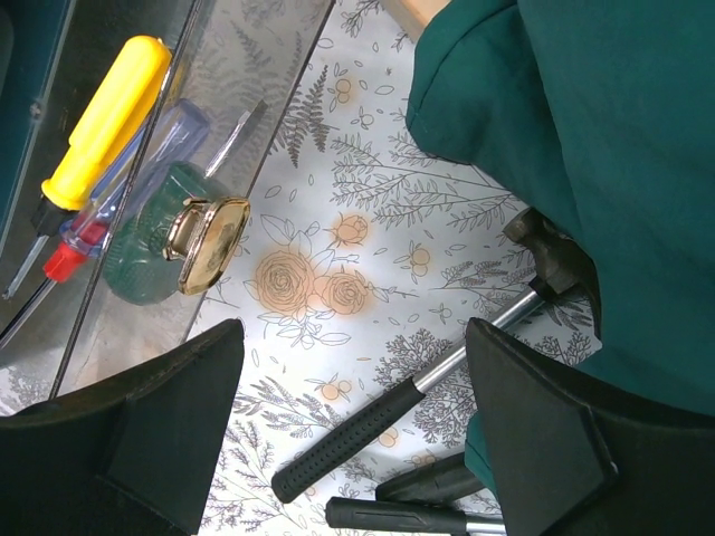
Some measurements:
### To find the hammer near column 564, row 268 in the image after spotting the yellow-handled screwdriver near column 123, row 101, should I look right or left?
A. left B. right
B.

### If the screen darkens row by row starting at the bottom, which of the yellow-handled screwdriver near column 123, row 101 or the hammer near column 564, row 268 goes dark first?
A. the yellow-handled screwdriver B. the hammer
B.

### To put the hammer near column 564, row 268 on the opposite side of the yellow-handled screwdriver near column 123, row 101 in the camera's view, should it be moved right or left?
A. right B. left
B.

